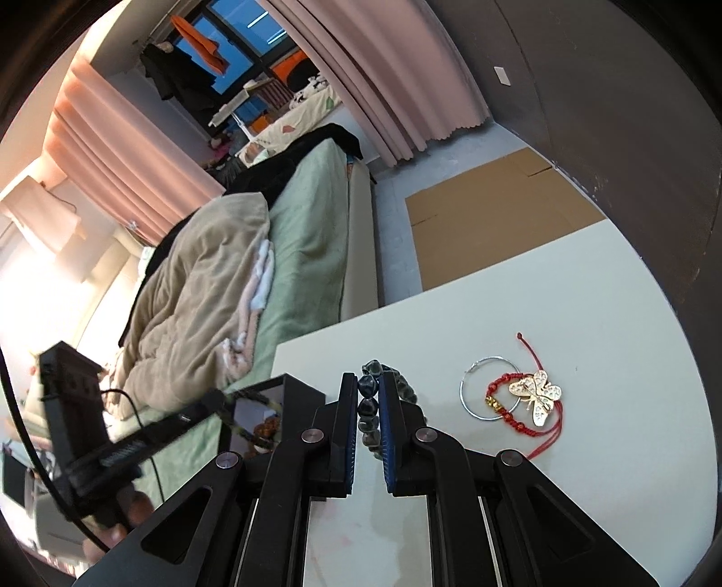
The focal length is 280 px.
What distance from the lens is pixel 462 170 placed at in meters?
1.14

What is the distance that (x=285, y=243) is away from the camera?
1.982 feet

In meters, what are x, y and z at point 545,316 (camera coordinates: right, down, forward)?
(0.148, 0.005, 0.194)

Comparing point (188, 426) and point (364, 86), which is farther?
point (364, 86)

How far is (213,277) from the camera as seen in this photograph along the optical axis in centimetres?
53.9

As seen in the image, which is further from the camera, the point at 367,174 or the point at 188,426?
the point at 367,174

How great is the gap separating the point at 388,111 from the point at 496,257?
3.303ft

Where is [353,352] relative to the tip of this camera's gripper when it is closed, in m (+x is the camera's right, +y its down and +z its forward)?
(-0.014, 0.008, 0.168)

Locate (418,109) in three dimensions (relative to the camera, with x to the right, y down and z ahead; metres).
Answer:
(0.285, -1.077, 1.191)

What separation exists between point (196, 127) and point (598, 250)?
2.94m

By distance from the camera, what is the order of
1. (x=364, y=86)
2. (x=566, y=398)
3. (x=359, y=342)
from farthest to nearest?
1. (x=364, y=86)
2. (x=359, y=342)
3. (x=566, y=398)

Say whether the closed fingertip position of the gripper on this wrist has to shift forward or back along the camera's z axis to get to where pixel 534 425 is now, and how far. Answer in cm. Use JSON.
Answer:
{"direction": "forward", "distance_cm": 2.9}

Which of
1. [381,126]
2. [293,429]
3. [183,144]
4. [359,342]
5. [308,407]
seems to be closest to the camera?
[293,429]

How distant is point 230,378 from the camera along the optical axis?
0.40 meters

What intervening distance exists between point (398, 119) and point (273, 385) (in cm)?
148.9

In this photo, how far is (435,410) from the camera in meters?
0.21

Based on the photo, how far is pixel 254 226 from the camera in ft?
2.13

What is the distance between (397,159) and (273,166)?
2.464 feet

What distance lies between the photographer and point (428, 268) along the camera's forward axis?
0.94 m

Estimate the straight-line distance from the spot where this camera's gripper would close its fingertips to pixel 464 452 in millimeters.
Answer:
66

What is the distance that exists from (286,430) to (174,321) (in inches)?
20.75

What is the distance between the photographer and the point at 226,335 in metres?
0.44

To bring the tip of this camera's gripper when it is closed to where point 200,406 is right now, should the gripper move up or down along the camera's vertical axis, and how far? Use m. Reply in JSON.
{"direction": "down", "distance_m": 0.035}

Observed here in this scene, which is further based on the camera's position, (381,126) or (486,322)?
(381,126)

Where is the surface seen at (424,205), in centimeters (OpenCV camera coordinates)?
(26.3, -46.3, 115.0)

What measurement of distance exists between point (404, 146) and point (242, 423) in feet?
4.98

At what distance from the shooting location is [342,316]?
620 millimetres
